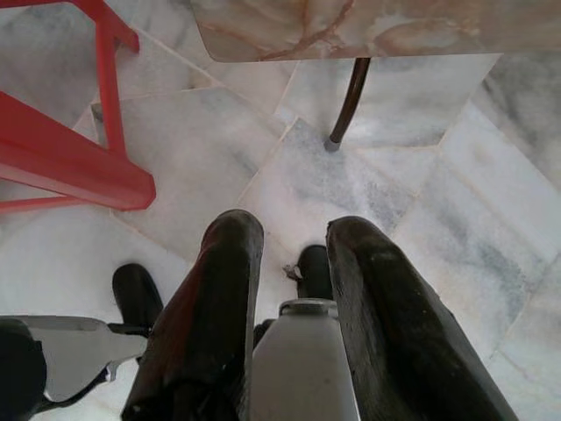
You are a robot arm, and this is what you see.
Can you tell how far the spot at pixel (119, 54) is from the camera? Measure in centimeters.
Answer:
The depth is 65 centimeters.
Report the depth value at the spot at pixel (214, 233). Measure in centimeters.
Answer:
Roughly 8 centimeters from the viewpoint.
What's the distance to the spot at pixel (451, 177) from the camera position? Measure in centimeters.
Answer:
I'd say 65 centimeters.
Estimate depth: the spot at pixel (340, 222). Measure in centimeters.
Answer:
Roughly 10 centimeters from the viewpoint.
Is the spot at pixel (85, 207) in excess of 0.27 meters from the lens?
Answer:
yes
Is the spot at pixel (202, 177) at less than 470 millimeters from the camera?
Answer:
no
